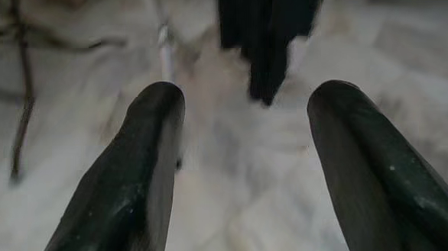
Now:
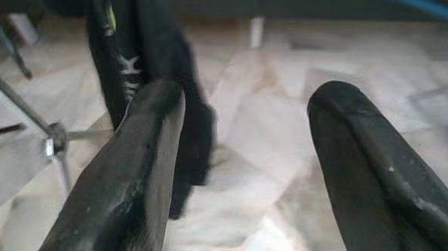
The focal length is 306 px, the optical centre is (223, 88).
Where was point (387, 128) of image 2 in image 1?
on the gripper
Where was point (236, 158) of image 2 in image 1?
[304, 86]
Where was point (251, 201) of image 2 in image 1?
hidden
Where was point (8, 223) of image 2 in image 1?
[113, 108]
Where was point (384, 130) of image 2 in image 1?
on the gripper
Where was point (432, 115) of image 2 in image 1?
out of view
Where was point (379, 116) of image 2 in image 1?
on the gripper
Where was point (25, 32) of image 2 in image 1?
out of view
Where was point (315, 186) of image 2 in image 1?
hidden
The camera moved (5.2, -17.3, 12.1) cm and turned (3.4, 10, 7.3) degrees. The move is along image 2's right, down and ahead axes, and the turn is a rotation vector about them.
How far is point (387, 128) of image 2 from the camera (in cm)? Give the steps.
Match in image 1: it moves with the camera, so can't triangulate
Depth by eye ≈ 7.1 cm
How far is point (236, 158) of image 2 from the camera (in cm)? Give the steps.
Match in image 1: (304, 86)
Lens distortion: small
With the camera's turn undone = (304, 86) rotated by (-3.4, -10, -7.3) degrees = (249, 97)
Parallax in y = 97 - 158 = -61 px
Pixels from centre = 97 - 88 = 9 px
Depth = (focal length × move down - pixels from centre × move ahead) / parallax = (306 × (-17.3) - 9 × 12.1) / (-61) = (-5293.8 - 108.9) / (-61) = -5402.7 / (-61) = 88.6 cm
